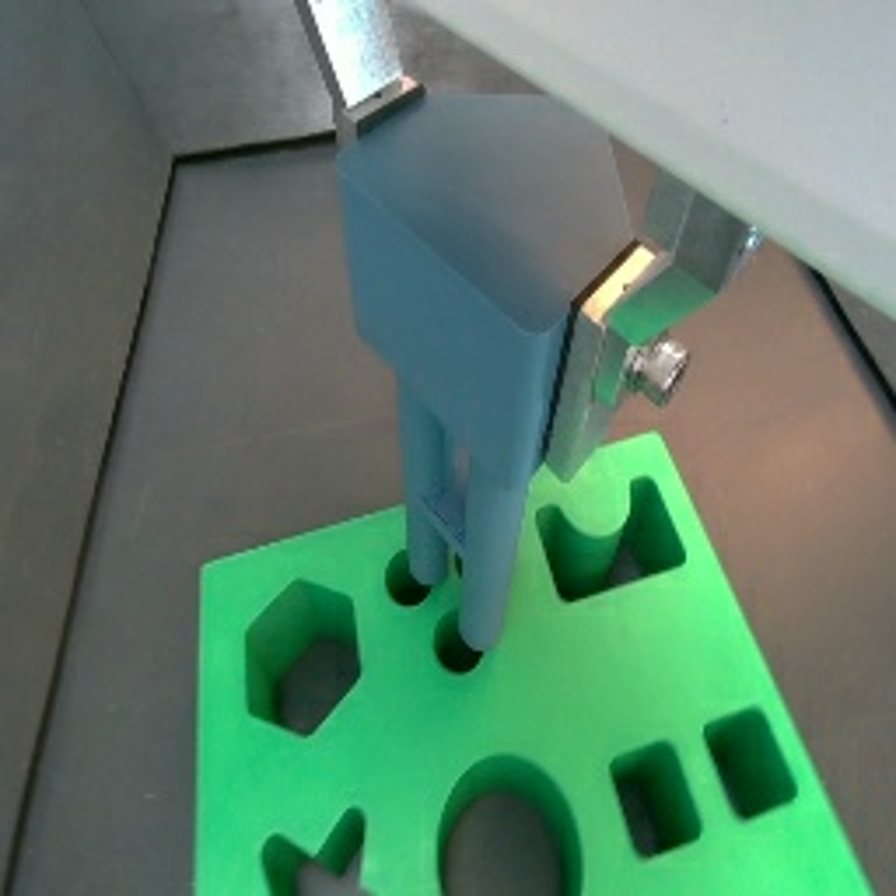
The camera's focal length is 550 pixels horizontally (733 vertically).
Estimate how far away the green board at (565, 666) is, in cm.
23.0
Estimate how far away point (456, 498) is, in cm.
20.1
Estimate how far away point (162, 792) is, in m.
0.257
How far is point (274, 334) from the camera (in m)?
0.392
